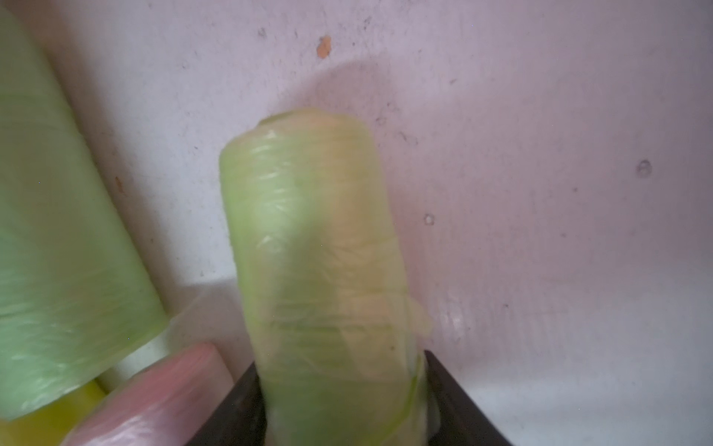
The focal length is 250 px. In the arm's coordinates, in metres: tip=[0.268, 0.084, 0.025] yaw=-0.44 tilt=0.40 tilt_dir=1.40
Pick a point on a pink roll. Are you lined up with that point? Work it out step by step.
Pink roll: at (154, 412)
Going straight down, the gripper lands at: (349, 342)
Error right in the picture ≈ -0.062 m
Error up in the picture ≈ -0.008 m
Picture right, in the arm's axes = (cos(yaw), sin(yaw)) = (cos(-0.44), sin(-0.44)) = (0.905, -0.426)
Picture up, in the arm's axes = (-sin(yaw), cos(yaw)) = (0.426, 0.905)
Move = error right × picture right + error up × picture up = -0.062 × (0.905, -0.426) + (-0.008) × (0.426, 0.905) = (-0.060, 0.019) m
Target = tip + move = (0.268, 0.084) + (-0.060, 0.019) = (0.208, 0.103) m
Length of the move = √((-0.060)² + 0.019²) = 0.063 m
Lined up (within 0.02 m)? 0.063 ≥ 0.02, so no
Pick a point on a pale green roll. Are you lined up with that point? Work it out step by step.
Pale green roll: at (80, 304)
Going straight down, the gripper lands at: (349, 342)
Error right in the picture ≈ -0.092 m
Error up in the picture ≈ 0.024 m
Picture right, in the arm's axes = (cos(yaw), sin(yaw)) = (cos(-0.44), sin(-0.44)) = (0.905, -0.426)
Picture up, in the arm's axes = (-sin(yaw), cos(yaw)) = (0.426, 0.905)
Move = error right × picture right + error up × picture up = -0.092 × (0.905, -0.426) + 0.024 × (0.426, 0.905) = (-0.073, 0.061) m
Target = tip + move = (0.268, 0.084) + (-0.073, 0.061) = (0.195, 0.145) m
Length of the move = √((-0.073)² + 0.061²) = 0.095 m
Lined up (within 0.02 m)? 0.095 ≥ 0.02, so no
